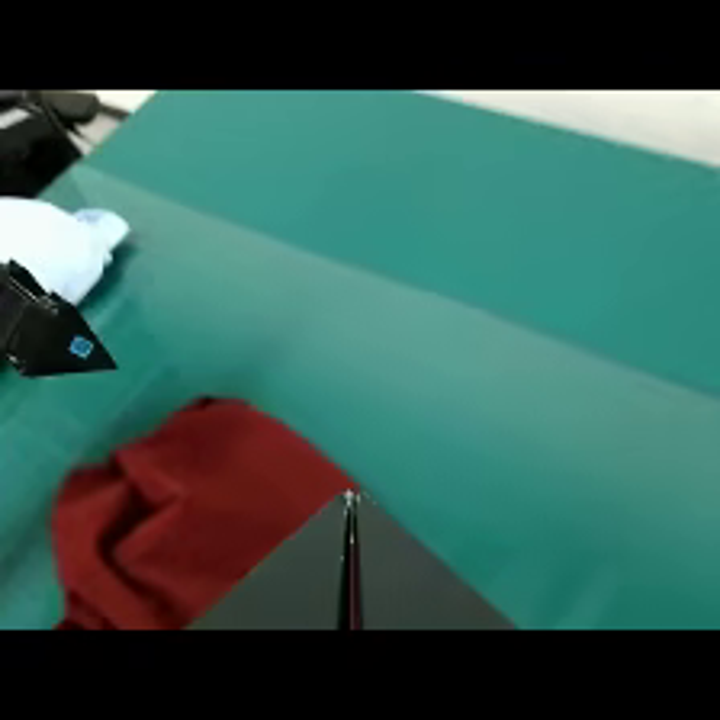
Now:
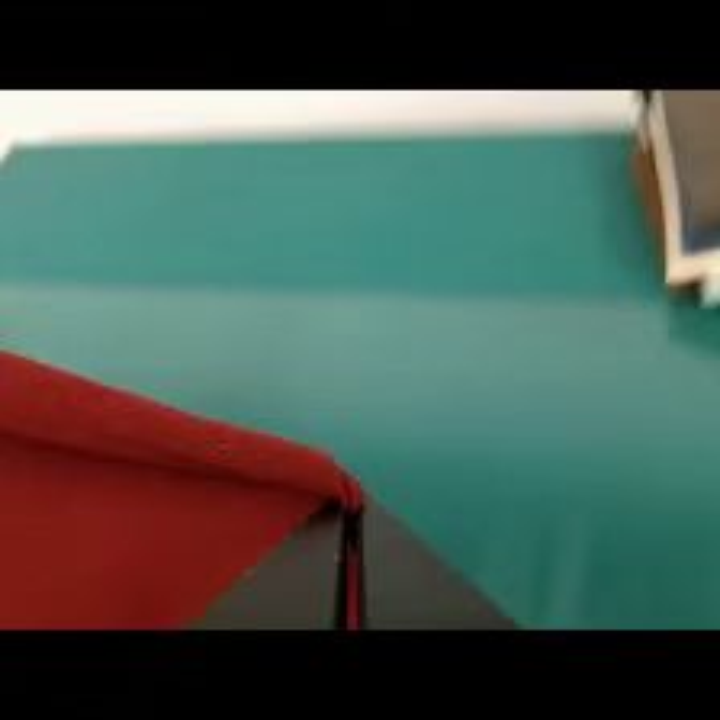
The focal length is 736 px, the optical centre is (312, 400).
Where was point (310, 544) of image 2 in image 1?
on the gripper
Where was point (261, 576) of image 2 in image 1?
on the gripper
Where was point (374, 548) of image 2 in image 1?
on the gripper
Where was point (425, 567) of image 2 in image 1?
on the gripper
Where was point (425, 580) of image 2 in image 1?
on the gripper
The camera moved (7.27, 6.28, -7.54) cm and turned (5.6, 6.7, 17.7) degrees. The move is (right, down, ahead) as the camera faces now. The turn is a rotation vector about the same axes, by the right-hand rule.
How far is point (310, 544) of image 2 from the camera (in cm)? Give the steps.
In image 1: it moves with the camera, so can't triangulate
Depth by eye ≈ 13.6 cm
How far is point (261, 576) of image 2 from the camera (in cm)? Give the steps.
In image 1: it moves with the camera, so can't triangulate
Depth by eye ≈ 12.3 cm
